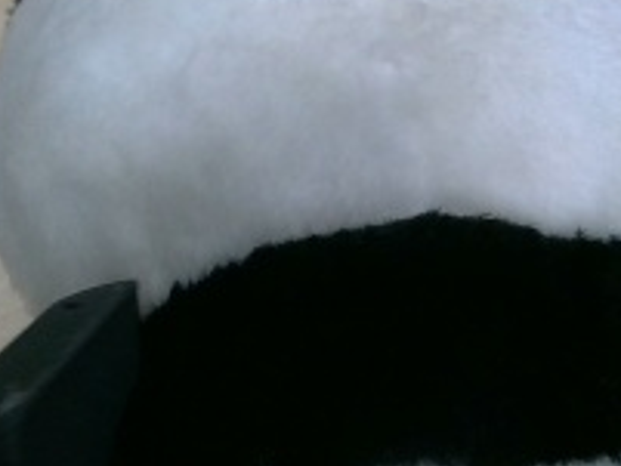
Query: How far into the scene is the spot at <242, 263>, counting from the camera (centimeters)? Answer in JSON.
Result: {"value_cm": 7.7}
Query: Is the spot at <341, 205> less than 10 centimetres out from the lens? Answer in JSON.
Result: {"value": true}
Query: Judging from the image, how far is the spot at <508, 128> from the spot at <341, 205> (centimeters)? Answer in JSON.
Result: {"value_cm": 2.3}
